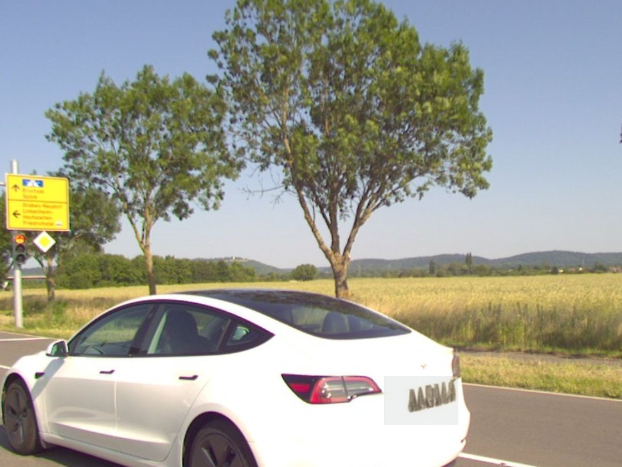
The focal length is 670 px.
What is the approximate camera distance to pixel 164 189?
3906 cm

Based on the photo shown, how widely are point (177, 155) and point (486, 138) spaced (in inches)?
589

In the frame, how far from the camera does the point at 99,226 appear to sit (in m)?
47.8

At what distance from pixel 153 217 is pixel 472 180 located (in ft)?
57.5

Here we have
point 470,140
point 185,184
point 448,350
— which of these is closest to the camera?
point 448,350

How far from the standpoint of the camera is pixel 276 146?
88.8 feet

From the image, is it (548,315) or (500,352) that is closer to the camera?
(500,352)

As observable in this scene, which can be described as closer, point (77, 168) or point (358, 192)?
point (358, 192)

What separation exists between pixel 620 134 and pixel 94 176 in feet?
91.1

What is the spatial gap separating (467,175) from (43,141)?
70.5 feet

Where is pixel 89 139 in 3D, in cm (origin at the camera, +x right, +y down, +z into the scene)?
(-1188, -485, 3665)

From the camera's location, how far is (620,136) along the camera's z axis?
1802cm

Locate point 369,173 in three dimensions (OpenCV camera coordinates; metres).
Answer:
(2.18, -2.11, 24.60)

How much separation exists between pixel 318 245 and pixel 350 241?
138 centimetres

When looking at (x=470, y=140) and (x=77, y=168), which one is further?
(x=77, y=168)

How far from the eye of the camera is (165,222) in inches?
1565

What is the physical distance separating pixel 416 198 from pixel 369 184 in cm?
354

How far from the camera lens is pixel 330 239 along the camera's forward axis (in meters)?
24.8

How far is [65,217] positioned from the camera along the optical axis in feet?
87.2

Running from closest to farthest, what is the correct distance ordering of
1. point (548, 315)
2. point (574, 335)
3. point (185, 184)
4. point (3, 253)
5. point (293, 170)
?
point (574, 335) → point (548, 315) → point (293, 170) → point (185, 184) → point (3, 253)

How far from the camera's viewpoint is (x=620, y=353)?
15701 millimetres

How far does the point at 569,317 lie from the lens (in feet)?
69.4

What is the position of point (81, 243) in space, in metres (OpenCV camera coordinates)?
(-15.93, 0.70, 46.94)
